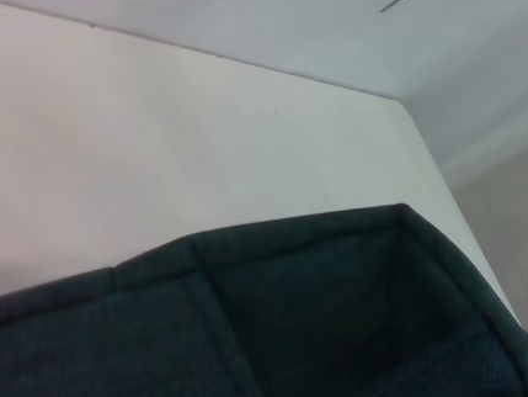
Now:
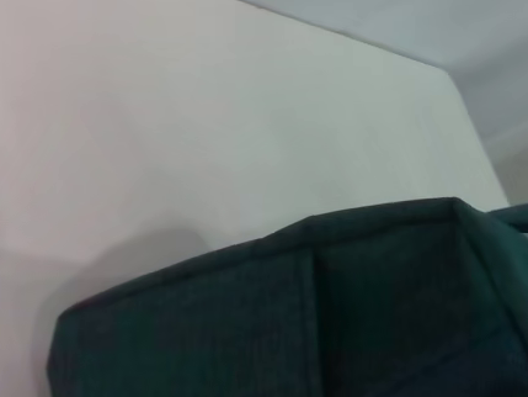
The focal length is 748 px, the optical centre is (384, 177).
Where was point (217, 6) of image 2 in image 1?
[184, 55]
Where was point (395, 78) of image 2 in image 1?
[350, 110]
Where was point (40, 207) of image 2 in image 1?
[42, 234]
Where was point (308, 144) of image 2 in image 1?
[271, 173]
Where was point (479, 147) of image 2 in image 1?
[432, 170]
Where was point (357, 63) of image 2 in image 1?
[314, 98]
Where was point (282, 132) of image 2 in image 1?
[247, 163]
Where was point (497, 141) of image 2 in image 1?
[455, 164]
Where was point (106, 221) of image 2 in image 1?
[98, 244]
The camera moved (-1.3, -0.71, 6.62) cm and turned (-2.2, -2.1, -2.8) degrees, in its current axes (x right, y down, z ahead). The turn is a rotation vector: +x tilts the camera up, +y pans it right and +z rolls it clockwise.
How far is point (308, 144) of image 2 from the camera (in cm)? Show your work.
Match in image 1: (271, 173)
Lens distortion: small
Without the rotation = (271, 173) rotated by (2.2, 2.1, 2.8) degrees = (300, 140)
Parallax in x = 300 - 308 = -8 px, too small to triangulate
Estimated depth ≈ 51.2 cm
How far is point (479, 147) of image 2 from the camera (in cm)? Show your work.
Match in image 1: (432, 170)
Lens distortion: small
Without the rotation = (432, 170) rotated by (2.2, 2.1, 2.8) degrees = (461, 144)
Parallax in x = 461 - 479 = -18 px
Pixels from centre = 461 - 384 = 77 px
Depth = (focal length * move right - pixels from centre * move ahead) / parallax = (748 * (-1.3) - 77 * 6.62) / (-18) = (-972.4 - 509.74) / (-18) = -1482.14 / (-18) = 82.3 cm
